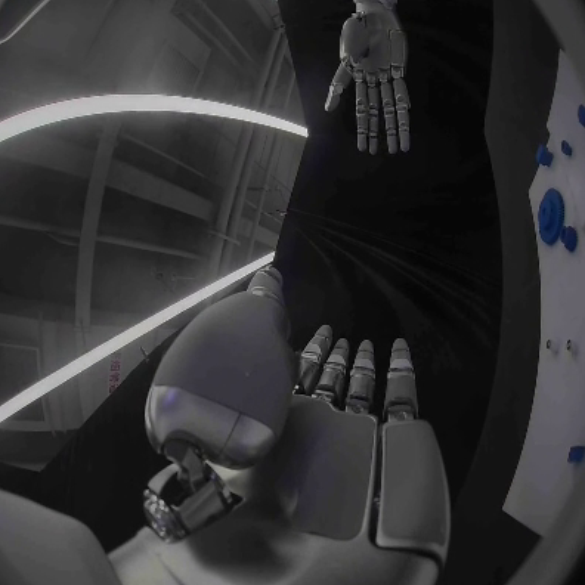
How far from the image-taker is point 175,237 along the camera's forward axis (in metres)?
2.388

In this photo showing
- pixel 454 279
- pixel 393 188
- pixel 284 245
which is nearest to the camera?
pixel 454 279

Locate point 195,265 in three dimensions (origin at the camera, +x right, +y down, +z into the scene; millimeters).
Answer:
(-1450, -319, 2812)

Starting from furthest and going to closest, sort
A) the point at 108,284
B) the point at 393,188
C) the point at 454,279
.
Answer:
the point at 108,284
the point at 393,188
the point at 454,279

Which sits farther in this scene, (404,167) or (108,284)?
(108,284)

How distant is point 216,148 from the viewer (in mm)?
2392

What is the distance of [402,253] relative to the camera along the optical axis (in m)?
0.961

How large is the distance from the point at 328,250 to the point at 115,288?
2413 mm

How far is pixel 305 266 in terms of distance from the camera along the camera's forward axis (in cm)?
117.8

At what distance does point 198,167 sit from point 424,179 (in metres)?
2.526

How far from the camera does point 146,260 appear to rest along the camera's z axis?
83.52 inches

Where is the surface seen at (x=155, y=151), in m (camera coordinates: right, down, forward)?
(-1.492, -1.242, 1.687)

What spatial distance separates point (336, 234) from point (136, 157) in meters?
2.117

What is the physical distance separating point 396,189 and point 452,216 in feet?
1.080

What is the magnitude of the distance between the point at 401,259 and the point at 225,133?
8.794 ft

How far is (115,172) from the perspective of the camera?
1.235m

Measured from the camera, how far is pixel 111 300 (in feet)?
5.967

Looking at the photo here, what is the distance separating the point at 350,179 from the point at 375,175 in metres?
0.165

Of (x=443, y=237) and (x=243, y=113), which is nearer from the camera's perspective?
(x=443, y=237)

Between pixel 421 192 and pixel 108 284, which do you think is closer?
pixel 421 192

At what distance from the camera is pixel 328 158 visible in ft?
4.137

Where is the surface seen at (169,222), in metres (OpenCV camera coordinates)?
(-1.588, -0.717, 2.245)

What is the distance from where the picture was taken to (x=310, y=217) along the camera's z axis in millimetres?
1318
